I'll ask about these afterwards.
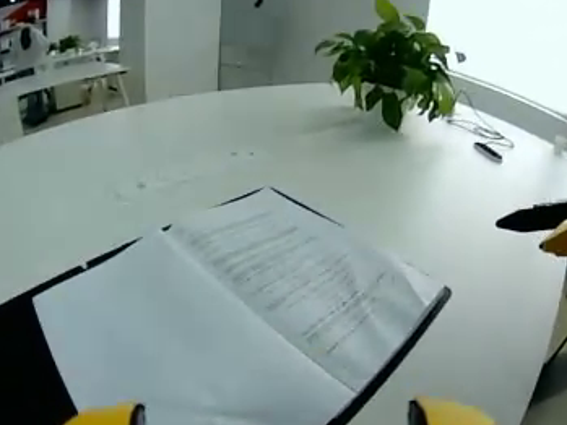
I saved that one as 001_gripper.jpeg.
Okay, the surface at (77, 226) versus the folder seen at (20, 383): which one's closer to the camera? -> the folder seen at (20, 383)
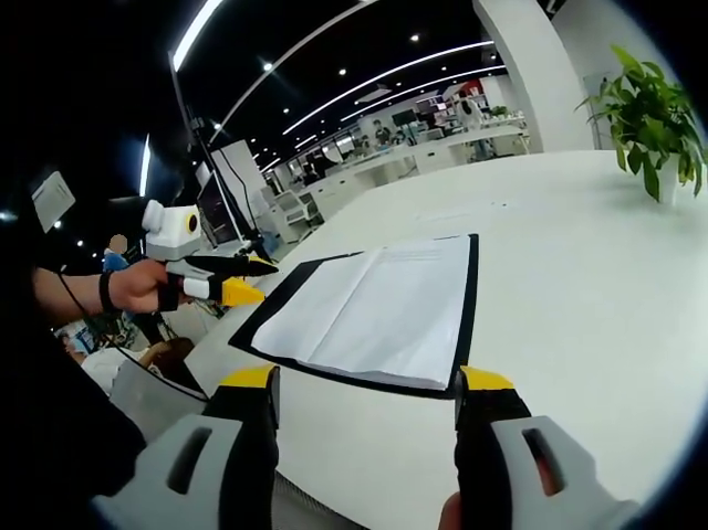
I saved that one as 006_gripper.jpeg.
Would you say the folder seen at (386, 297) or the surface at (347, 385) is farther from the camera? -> the folder seen at (386, 297)
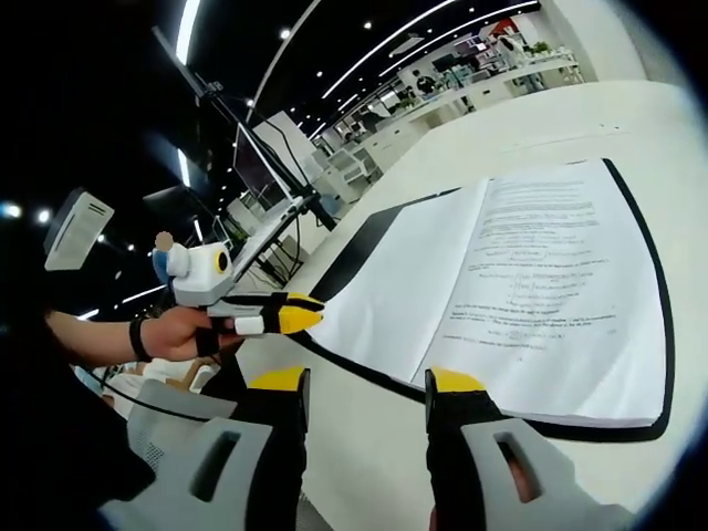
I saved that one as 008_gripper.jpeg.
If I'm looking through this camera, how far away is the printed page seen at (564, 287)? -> 12.3 cm
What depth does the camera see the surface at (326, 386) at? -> 22.9 cm
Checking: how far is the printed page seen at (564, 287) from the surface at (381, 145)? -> 284.1 cm
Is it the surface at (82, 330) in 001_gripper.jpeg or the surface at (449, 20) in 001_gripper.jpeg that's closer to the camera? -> the surface at (82, 330) in 001_gripper.jpeg
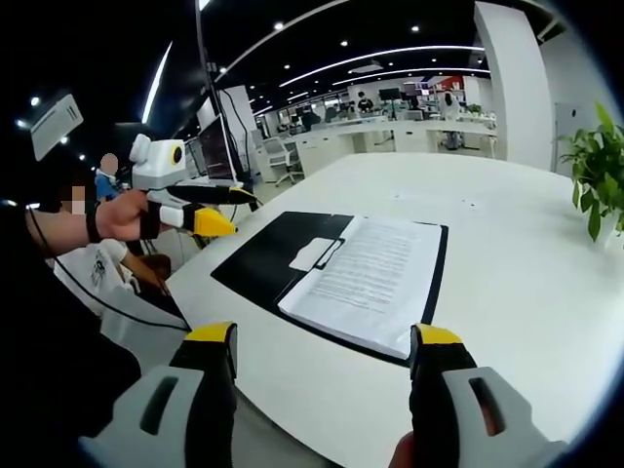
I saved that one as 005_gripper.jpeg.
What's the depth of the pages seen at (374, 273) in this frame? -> 33.5 cm
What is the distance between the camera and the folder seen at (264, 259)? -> 46.7 cm
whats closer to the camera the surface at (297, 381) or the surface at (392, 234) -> the surface at (297, 381)
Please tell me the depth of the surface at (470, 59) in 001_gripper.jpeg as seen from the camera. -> 202.3 cm
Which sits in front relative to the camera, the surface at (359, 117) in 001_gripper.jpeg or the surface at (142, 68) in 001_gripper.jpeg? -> the surface at (359, 117) in 001_gripper.jpeg
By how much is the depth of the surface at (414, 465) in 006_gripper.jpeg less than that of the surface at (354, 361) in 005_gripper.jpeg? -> 8.4 cm
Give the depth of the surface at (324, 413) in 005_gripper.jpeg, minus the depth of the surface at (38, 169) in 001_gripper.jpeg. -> -40.9 cm
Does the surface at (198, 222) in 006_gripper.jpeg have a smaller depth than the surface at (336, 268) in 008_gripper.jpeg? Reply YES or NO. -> YES
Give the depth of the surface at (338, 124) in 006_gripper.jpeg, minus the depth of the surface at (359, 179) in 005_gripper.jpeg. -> 436.9 cm
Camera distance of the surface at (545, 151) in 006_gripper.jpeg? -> 172.5 cm
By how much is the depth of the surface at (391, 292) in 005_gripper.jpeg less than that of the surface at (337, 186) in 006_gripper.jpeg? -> 247.3 cm
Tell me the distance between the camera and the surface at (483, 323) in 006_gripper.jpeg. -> 24.2 cm
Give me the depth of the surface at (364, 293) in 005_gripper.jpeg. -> 30.4 cm
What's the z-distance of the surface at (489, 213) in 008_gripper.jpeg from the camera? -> 24.2 cm
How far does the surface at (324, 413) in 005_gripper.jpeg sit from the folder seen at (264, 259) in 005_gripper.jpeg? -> 35.6 cm
